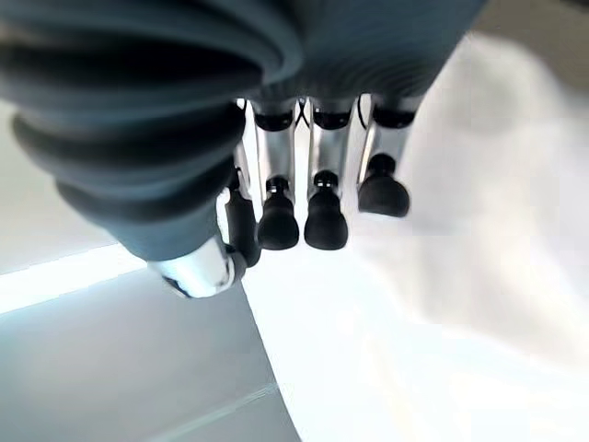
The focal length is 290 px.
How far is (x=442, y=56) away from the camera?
0.257ft

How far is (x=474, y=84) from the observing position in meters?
0.23

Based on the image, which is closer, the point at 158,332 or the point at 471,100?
the point at 471,100

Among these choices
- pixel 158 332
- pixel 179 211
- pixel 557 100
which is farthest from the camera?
pixel 158 332

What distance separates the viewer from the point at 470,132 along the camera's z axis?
0.808 feet

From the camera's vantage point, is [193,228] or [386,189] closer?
[193,228]

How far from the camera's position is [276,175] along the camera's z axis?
0.490 feet

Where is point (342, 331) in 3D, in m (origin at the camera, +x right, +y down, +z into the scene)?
(0.101, 0.158, 0.474)

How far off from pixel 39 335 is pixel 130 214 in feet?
3.74

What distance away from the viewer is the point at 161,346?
38.35 inches

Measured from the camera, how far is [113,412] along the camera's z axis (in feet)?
3.13

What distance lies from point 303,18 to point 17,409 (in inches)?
51.90

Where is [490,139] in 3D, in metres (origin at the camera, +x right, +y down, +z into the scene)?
(0.170, -0.077, 0.236)

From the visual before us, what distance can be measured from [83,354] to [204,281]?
105.3 centimetres

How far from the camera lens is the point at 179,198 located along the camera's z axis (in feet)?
0.24

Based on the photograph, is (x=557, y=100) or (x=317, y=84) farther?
(x=557, y=100)

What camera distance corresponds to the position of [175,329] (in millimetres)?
980

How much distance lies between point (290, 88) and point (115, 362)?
3.666ft

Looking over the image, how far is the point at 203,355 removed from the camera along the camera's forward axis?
39.43 inches

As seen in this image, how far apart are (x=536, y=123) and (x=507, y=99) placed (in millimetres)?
27

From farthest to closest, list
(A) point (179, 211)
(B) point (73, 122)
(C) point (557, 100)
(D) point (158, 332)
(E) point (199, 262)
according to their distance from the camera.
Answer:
1. (D) point (158, 332)
2. (C) point (557, 100)
3. (E) point (199, 262)
4. (A) point (179, 211)
5. (B) point (73, 122)

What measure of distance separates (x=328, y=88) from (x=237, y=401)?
1149mm

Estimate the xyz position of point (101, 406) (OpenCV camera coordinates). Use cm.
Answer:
(-58.2, 55.8, 94.6)
